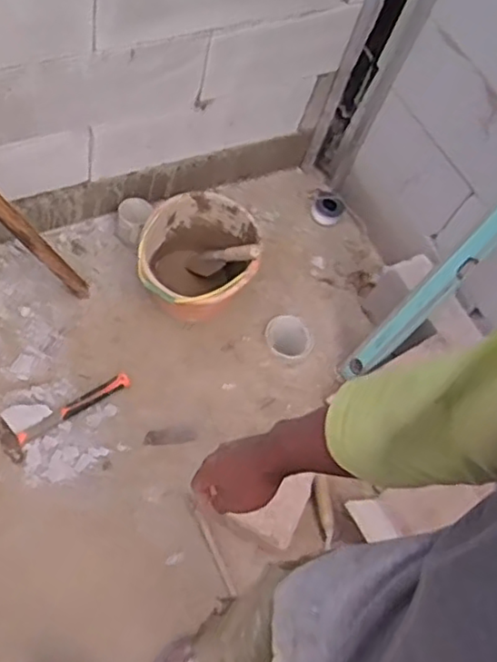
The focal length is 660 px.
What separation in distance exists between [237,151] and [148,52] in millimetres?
500

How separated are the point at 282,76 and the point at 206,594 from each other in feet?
4.019

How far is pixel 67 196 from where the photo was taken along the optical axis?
1673 mm

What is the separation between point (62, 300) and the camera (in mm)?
1687

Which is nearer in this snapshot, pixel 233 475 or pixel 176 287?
pixel 233 475

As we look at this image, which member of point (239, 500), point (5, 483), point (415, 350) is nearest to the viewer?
point (239, 500)

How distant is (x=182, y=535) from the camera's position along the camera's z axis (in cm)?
149.5

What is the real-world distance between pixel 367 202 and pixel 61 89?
37.07 inches

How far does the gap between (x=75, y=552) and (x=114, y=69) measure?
1.043m

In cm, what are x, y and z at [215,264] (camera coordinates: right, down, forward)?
(-9.5, -18.1, 175.9)

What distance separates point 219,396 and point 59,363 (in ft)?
1.323

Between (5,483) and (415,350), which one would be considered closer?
(5,483)

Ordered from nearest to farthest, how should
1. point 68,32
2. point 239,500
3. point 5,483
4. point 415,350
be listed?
point 239,500 → point 68,32 → point 5,483 → point 415,350

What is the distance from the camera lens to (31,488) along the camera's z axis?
1.450 metres

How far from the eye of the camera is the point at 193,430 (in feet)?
5.249

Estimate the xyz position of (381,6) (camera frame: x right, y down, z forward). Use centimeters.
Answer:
(30.7, -77.4, 157.8)

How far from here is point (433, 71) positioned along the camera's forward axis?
1525 millimetres

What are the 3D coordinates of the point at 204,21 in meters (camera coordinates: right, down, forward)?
(-0.095, -0.654, 1.354)

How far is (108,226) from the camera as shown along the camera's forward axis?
5.866 feet

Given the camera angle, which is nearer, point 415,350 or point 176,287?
point 415,350

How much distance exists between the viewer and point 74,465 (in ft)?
4.900

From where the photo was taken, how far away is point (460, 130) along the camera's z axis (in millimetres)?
1534

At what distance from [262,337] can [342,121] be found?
0.672m
